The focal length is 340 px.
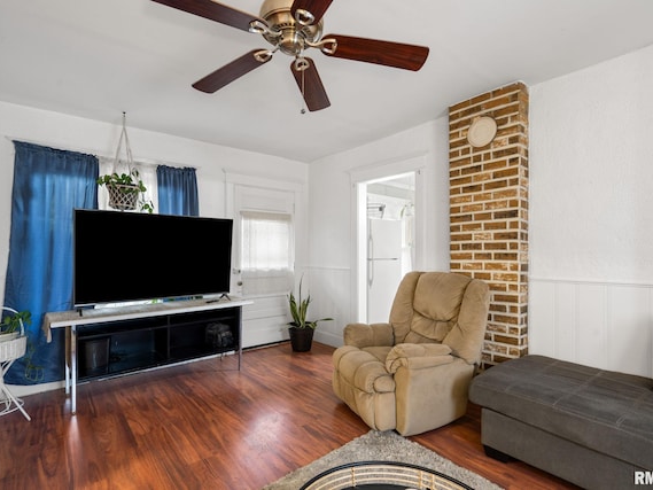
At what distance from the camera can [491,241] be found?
2775mm

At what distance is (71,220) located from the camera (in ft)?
10.1

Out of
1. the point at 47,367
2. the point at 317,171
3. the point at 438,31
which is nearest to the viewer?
the point at 438,31

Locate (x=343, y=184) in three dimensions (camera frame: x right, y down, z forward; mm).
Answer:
(222, -796, 4401)

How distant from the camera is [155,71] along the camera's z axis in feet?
7.95

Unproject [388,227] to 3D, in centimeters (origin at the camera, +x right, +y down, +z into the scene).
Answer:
(83, -23, 455)

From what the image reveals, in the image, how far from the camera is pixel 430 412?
227 cm

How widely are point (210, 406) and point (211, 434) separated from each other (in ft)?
1.45

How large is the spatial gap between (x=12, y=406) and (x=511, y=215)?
4303mm

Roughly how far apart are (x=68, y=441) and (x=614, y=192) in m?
4.04

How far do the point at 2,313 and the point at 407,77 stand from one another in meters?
3.83

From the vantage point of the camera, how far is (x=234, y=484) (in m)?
1.80

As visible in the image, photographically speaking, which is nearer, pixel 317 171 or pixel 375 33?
pixel 375 33

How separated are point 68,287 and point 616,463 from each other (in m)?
4.06

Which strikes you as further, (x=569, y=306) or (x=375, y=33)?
(x=569, y=306)

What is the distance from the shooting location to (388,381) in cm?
226

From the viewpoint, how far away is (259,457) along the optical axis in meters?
2.04

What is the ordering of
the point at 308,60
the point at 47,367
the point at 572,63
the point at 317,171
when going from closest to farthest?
the point at 308,60
the point at 572,63
the point at 47,367
the point at 317,171

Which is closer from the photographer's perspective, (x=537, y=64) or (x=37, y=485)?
(x=37, y=485)

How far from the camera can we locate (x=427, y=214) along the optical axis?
3.38 m

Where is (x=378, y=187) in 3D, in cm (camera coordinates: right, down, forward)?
(84, -94, 552)

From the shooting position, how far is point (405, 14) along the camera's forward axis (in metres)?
1.83

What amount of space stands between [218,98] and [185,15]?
3.24 ft
